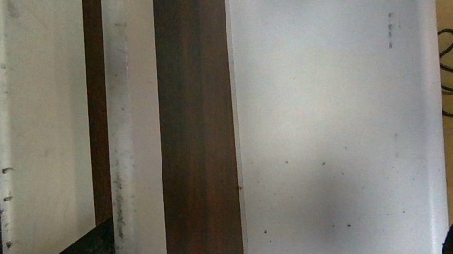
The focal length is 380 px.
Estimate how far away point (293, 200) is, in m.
0.249
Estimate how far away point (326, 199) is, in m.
0.241
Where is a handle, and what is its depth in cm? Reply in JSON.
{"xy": [133, 171], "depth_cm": 9.0}
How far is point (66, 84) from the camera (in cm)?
11.2
